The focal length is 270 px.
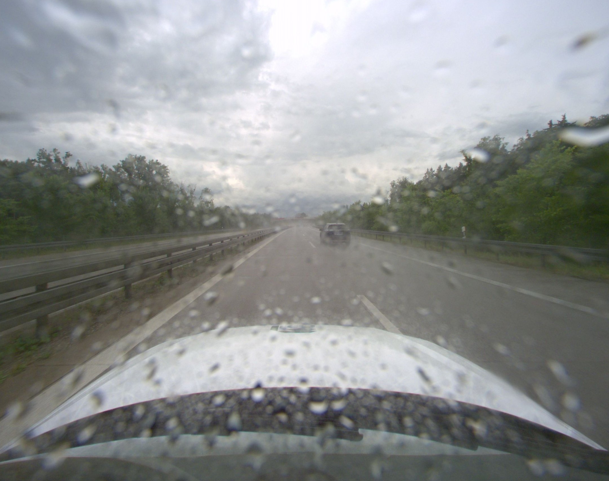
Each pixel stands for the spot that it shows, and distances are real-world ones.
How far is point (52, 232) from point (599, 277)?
30.5m

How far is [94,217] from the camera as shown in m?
24.5

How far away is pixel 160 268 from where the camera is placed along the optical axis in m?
6.73

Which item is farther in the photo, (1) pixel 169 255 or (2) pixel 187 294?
(1) pixel 169 255

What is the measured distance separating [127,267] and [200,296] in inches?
64.1

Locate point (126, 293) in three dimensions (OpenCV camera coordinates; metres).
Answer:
(-4.19, 1.21, 6.27)

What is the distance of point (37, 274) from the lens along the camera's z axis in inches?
136

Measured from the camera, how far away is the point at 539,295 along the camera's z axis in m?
5.94

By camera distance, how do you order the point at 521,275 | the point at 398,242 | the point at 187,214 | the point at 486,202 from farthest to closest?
the point at 187,214 → the point at 398,242 → the point at 486,202 → the point at 521,275

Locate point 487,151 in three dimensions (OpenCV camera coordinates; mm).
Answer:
(33973, -16595, 52043)

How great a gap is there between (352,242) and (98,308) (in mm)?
13537

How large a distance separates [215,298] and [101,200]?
2871cm

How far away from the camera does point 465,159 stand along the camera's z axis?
18284mm

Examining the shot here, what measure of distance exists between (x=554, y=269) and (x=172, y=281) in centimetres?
1131

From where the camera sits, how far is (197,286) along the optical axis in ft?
22.0

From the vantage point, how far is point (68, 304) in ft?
12.4

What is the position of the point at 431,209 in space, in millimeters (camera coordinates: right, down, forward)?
(10453, -2627, 23162)

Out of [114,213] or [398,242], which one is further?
[114,213]

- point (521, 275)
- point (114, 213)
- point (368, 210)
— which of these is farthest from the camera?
point (368, 210)

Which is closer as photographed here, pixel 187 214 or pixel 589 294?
pixel 589 294

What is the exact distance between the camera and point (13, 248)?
47.9 feet

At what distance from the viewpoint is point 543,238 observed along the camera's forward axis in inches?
521

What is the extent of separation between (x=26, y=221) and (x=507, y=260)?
28.6m
